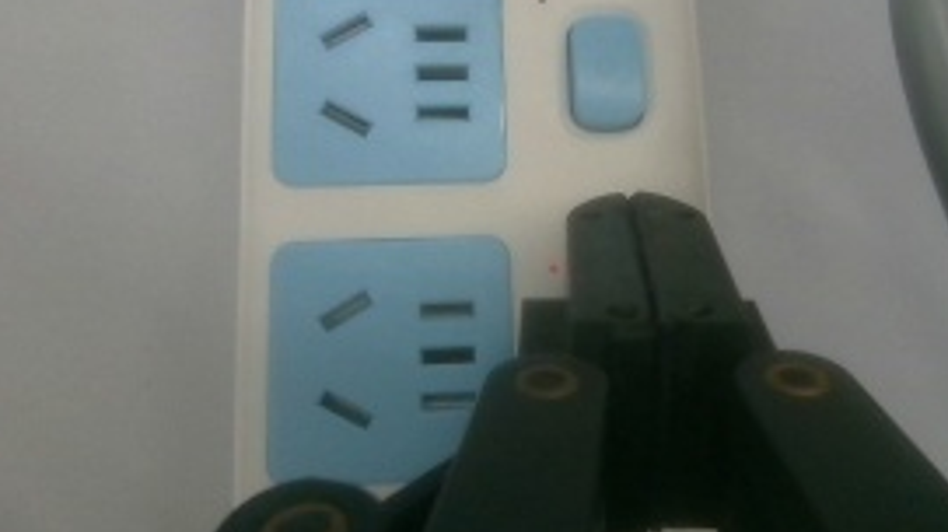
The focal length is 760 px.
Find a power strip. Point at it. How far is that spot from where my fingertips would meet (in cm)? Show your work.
Where the fingertips would meet: pixel (622, 250), depth ≈ 11.2 cm
Power strip: pixel (474, 75), depth ≈ 11.6 cm
Ahead = object depth − fingertip depth = 11.6 − 11.2 = 0.4 cm
Right of the fingertips ≈ -2.2 cm
Down from the fingertips ≈ -2.6 cm
Distance = √(ahead² + right² + down²) = √(0.4² + (-2.2)² + (-2.6)²) = 3.4 cm
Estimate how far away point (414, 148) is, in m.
0.113
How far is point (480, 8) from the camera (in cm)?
11.8
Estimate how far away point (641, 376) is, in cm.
7.6
